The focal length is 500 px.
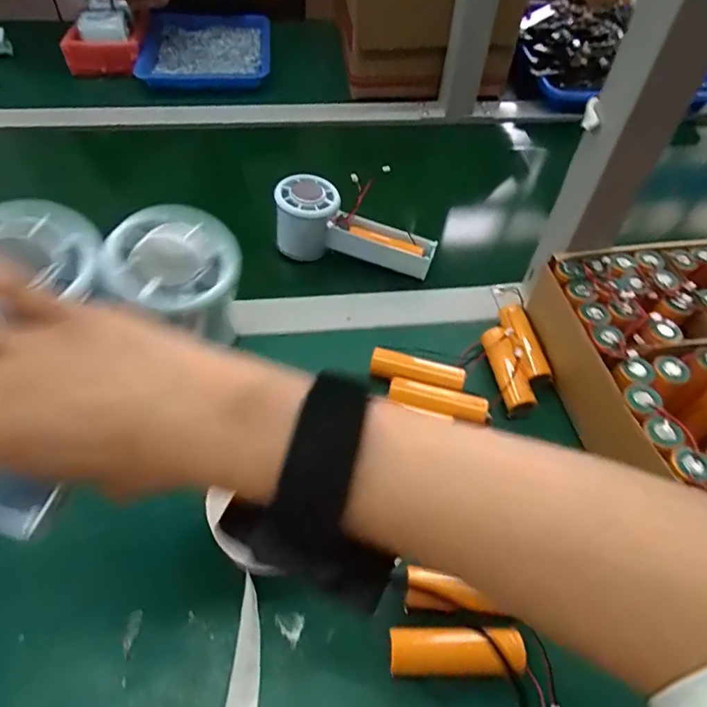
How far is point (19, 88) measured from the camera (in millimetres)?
652

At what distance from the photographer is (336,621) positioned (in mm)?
292

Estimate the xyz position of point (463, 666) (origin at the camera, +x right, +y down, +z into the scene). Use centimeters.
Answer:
(5.9, 16.9, 27.1)

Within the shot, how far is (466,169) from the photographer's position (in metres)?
0.743

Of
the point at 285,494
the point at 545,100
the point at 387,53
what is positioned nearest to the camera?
the point at 285,494

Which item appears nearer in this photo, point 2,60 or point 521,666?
point 521,666

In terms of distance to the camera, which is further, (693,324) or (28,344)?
(693,324)

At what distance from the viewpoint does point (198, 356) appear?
0.179m

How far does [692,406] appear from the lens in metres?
0.339

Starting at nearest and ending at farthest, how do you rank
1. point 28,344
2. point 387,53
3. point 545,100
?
point 28,344, point 387,53, point 545,100

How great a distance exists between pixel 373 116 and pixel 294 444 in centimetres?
58.4

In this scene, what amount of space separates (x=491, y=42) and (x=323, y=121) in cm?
21.8

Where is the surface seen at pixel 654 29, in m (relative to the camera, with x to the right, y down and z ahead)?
(0.168, -0.180, 0.279)

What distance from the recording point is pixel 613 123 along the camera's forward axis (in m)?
0.321

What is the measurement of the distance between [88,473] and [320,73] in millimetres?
682

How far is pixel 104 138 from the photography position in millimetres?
628

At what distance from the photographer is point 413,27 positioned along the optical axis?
604mm

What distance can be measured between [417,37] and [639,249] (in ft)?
1.328

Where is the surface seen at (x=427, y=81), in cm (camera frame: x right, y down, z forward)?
(9.6, -35.5, 65.4)

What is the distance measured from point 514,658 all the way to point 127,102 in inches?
28.66

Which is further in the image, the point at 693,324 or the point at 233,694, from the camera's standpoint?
the point at 693,324

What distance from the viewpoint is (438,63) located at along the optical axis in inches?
25.11

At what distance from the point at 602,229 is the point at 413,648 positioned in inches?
12.25
